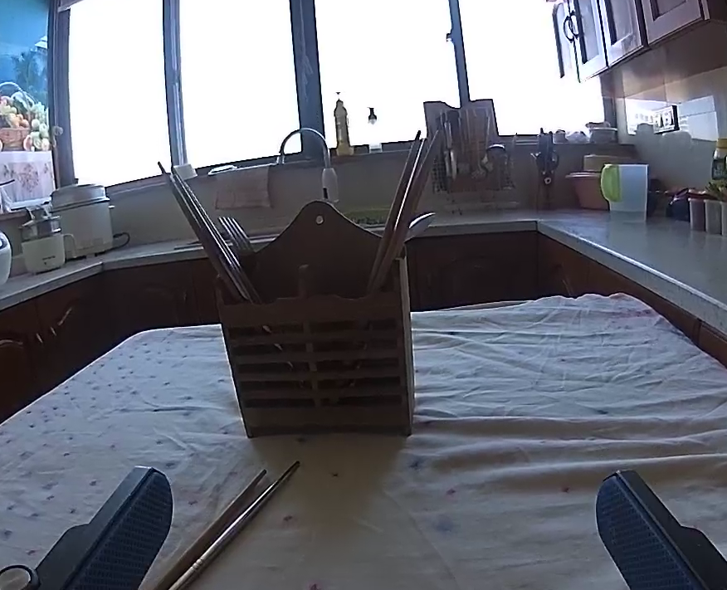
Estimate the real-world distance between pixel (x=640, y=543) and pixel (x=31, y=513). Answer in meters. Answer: About 0.389 meters.
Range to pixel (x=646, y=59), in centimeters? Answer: 115.8 centimeters from the camera.
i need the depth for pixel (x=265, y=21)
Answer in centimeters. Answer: It's about 207.2 centimeters away.
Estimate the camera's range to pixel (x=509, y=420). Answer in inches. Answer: Looks like 15.3 inches.
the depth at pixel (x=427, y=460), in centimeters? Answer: Pixel (x=427, y=460) sits about 34.9 centimeters away.
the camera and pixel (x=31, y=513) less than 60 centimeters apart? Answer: yes
